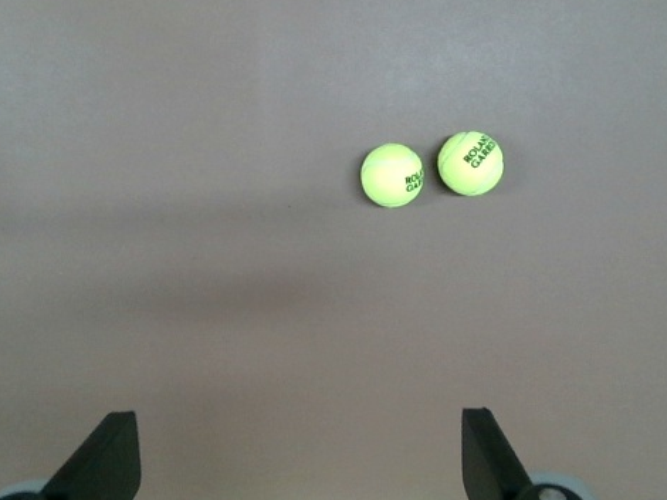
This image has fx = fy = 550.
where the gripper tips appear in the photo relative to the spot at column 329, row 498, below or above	above
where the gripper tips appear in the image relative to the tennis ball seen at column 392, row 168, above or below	below
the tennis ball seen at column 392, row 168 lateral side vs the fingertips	right
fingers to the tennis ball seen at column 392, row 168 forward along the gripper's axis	417 mm
